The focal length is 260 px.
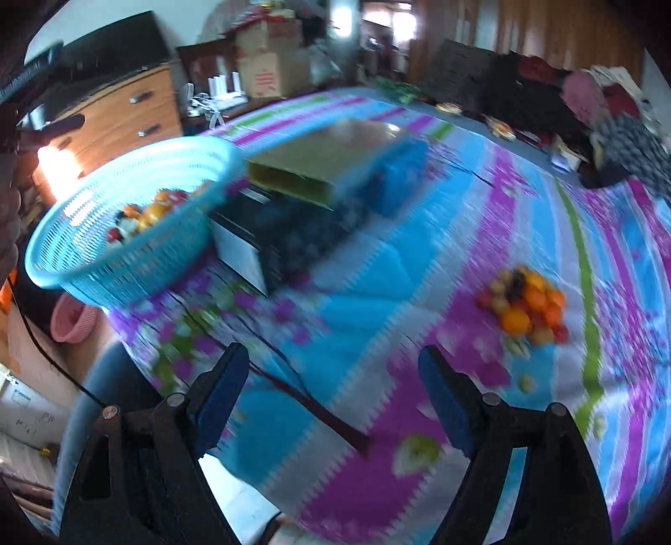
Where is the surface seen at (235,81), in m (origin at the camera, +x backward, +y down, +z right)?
(-1.110, -1.174, -0.590)

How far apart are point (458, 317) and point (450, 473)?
0.584 feet

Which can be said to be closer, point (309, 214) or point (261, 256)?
point (261, 256)

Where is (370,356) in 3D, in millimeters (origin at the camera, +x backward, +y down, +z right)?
(-241, 76, 34)

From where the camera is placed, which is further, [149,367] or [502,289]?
[502,289]

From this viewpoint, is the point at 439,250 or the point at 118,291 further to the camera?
the point at 439,250

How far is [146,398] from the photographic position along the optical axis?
0.192 meters

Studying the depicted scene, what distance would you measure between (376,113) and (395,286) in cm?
74.6

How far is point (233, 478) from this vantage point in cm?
16.3

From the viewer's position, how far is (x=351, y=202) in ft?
0.978

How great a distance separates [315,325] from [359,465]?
0.460 ft

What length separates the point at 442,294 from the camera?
297 millimetres

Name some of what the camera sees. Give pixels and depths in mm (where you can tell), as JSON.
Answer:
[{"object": "pink basket", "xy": [71, 319]}, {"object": "striped bedspread", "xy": [378, 294], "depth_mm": 290}, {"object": "flat yellow-green box", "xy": [327, 164], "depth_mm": 250}]

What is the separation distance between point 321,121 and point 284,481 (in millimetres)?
811

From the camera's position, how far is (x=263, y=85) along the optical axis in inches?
49.56

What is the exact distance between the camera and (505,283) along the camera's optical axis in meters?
0.302

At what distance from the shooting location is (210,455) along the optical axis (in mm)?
173

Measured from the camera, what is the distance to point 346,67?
6.533 feet
